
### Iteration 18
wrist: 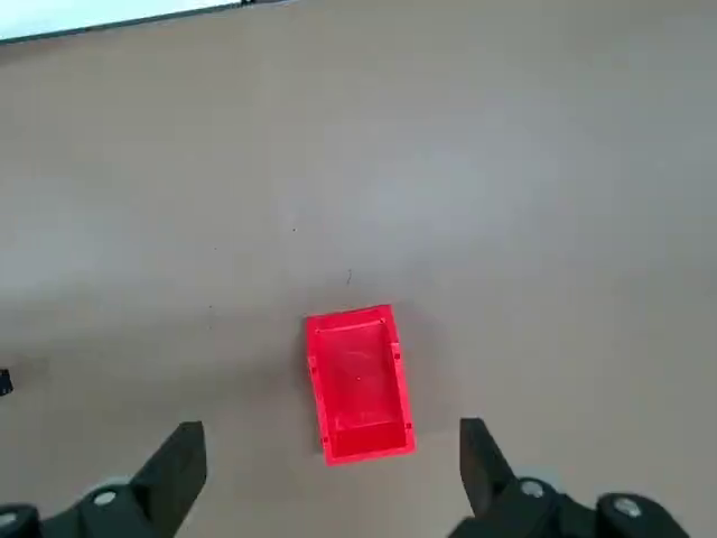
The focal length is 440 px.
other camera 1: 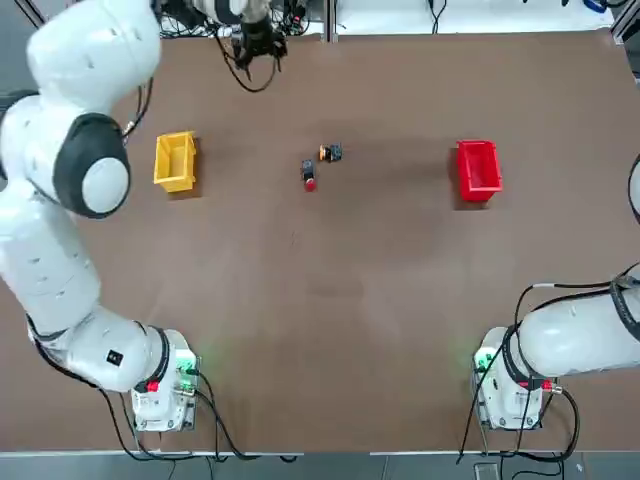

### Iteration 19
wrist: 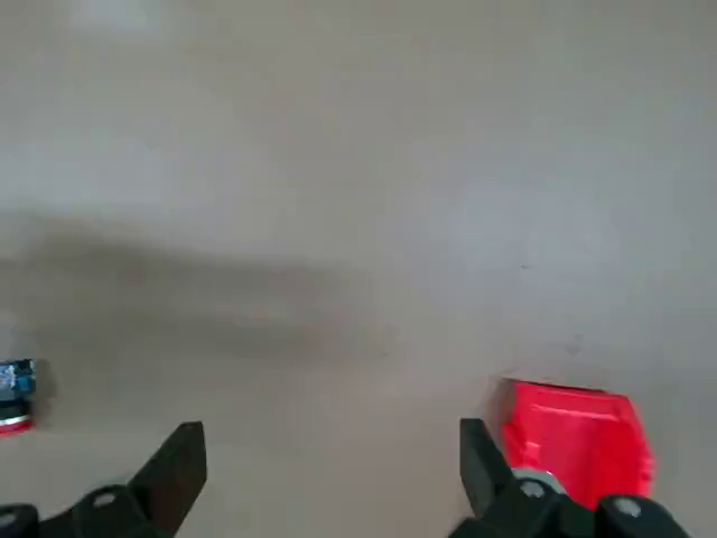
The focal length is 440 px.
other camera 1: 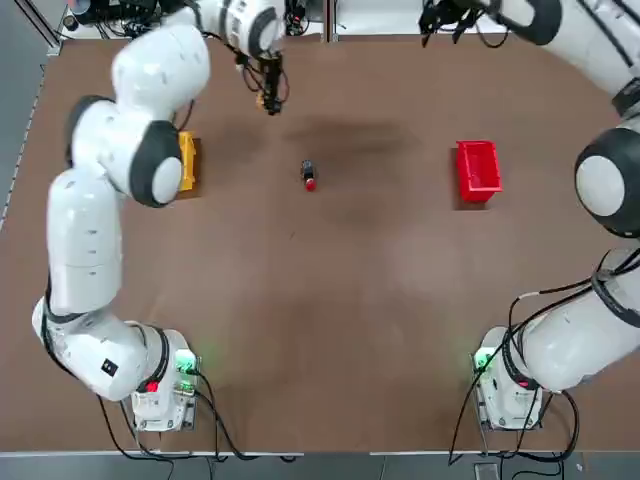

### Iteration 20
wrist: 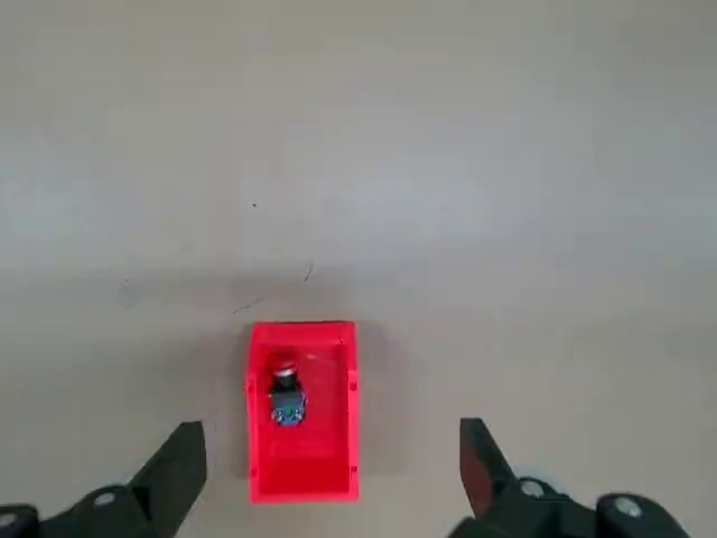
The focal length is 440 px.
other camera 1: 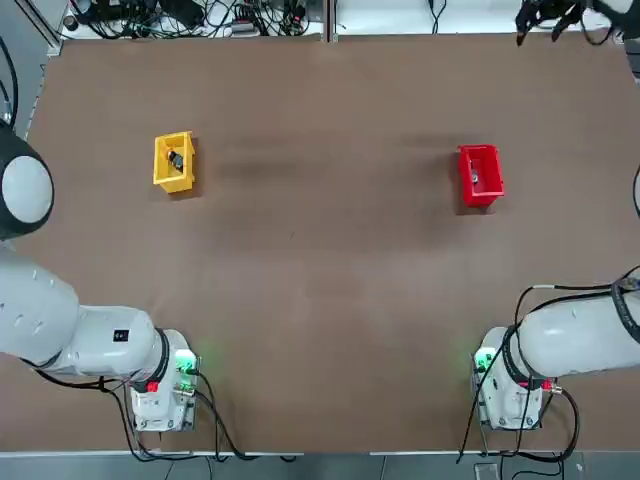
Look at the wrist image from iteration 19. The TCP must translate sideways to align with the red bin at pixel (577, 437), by 9.2 inches to the right.
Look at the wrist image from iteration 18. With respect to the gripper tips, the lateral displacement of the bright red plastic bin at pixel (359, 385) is 0.2 inches to the right.
